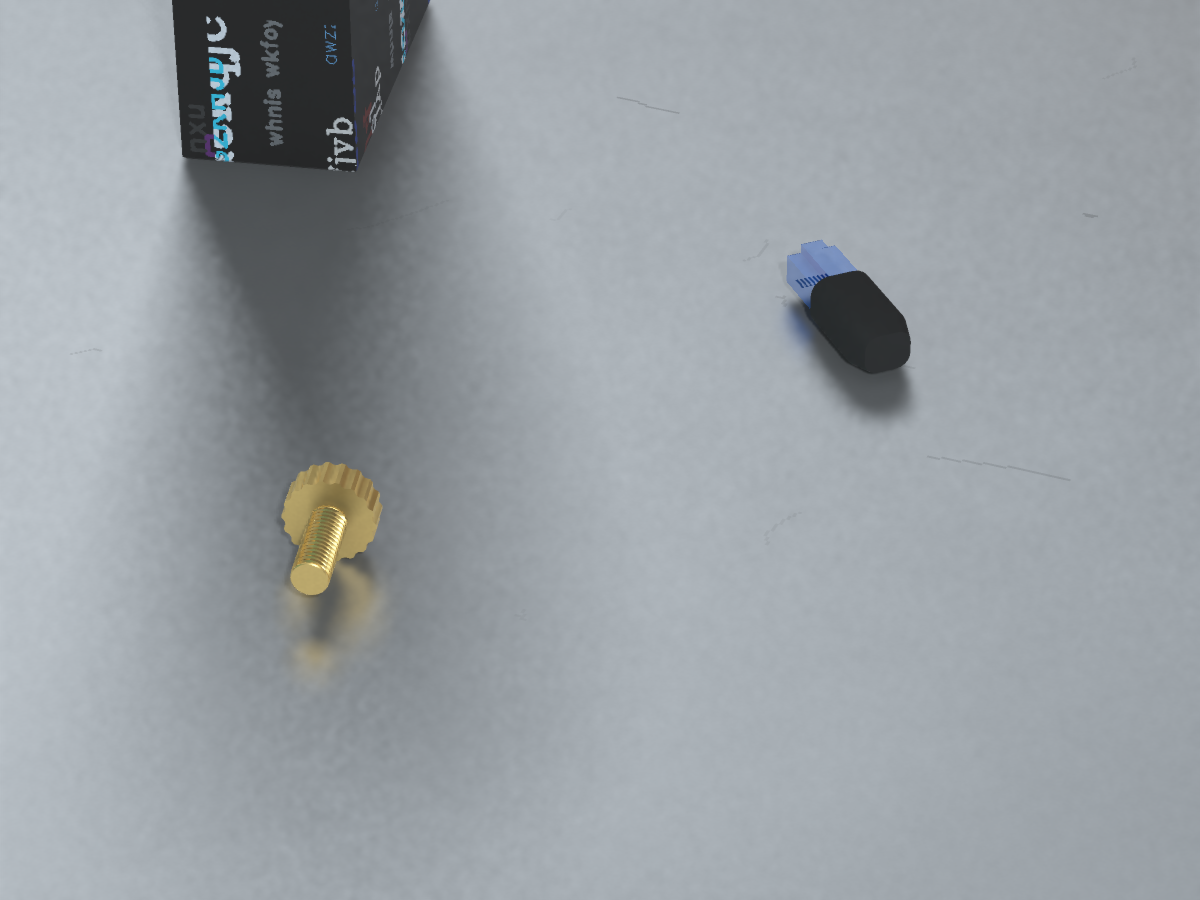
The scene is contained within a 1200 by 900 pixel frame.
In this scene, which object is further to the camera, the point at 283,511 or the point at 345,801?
the point at 283,511

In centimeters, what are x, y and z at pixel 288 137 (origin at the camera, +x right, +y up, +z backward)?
(-7.1, 7.2, -102.5)

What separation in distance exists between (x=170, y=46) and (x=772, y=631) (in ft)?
0.91

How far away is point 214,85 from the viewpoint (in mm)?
1021

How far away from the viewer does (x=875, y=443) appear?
0.93 m

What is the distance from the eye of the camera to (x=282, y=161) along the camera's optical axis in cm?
102.9

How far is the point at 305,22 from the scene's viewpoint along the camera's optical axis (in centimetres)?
100.8

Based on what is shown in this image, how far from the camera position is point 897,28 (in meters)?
1.08

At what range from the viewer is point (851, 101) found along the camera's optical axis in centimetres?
105.5

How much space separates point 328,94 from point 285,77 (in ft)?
0.03

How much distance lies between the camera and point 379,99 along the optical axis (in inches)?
41.18

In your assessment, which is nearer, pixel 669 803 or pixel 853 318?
pixel 669 803

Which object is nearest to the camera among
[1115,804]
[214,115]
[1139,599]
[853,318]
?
[1115,804]

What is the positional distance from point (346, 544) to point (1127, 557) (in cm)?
15.7

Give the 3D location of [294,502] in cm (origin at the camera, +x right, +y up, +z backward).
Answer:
(-6.1, -1.0, -89.2)

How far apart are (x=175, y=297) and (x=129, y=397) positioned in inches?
1.61

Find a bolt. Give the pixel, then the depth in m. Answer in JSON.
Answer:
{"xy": [328, 521], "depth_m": 0.887}

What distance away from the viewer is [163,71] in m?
1.07
